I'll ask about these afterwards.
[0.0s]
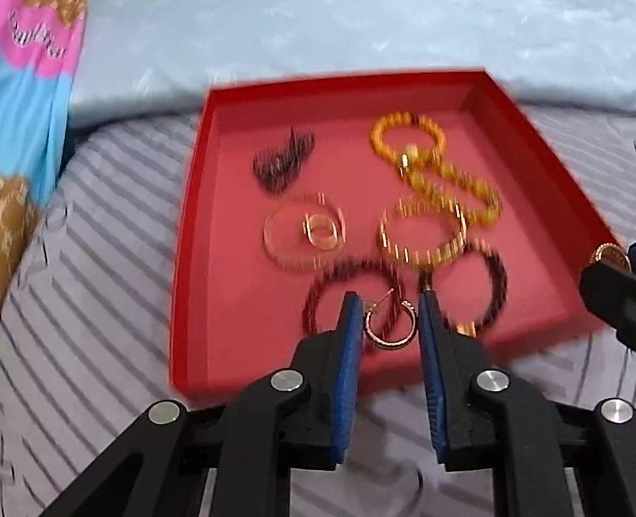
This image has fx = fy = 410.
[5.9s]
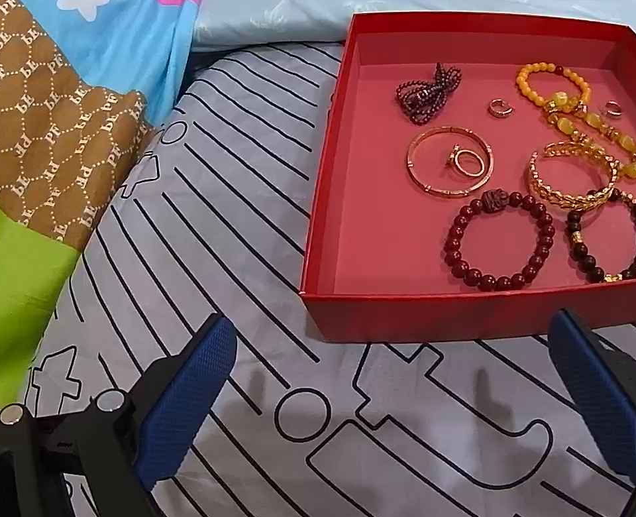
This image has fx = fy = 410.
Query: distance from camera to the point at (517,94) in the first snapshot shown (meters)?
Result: 0.334 m.
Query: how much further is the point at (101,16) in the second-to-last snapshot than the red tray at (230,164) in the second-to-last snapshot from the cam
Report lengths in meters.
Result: 0.145 m.
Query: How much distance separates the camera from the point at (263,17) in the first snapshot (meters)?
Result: 0.415 m.
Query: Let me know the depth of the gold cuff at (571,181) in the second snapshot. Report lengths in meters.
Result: 0.212 m.
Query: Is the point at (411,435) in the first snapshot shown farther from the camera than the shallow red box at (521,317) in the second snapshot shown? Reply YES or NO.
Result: YES.
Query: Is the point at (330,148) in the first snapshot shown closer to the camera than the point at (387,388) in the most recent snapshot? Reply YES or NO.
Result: NO.
